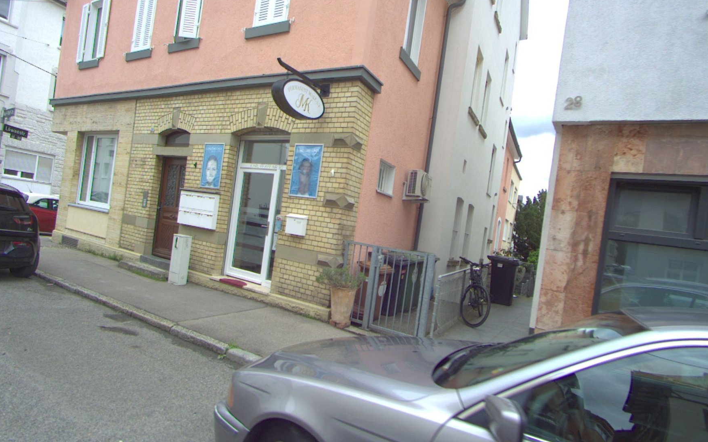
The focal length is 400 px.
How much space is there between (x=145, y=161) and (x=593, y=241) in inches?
362

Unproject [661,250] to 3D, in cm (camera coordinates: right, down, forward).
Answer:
(325, 30, 414)

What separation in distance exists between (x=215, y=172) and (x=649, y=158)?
7.01m

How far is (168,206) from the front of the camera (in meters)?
9.66

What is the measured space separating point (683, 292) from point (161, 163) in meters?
9.69

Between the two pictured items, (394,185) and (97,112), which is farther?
(97,112)

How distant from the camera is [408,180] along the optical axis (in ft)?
28.1

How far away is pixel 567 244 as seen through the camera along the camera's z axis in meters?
4.51

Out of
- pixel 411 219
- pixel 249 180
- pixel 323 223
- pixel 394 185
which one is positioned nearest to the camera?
pixel 323 223

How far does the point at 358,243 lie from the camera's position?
20.7 ft

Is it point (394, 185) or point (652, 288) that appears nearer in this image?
point (652, 288)

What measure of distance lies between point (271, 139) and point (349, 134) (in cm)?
189

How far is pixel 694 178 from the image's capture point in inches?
160

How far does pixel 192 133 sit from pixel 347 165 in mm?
4086

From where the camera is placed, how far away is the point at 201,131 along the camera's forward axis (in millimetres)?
8402

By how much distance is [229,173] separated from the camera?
7.91 metres

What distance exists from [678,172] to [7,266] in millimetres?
9288

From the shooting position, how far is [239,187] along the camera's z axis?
317 inches

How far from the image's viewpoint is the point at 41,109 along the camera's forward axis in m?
21.7

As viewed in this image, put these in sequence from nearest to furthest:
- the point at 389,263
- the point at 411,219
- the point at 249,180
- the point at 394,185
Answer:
the point at 389,263 < the point at 394,185 < the point at 411,219 < the point at 249,180

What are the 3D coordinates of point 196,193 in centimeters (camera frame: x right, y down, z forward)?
(-317, -53, 816)

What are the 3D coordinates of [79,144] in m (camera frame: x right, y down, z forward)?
(-7.73, -2.07, 11.55)

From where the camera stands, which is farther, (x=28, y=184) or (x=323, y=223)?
(x=28, y=184)
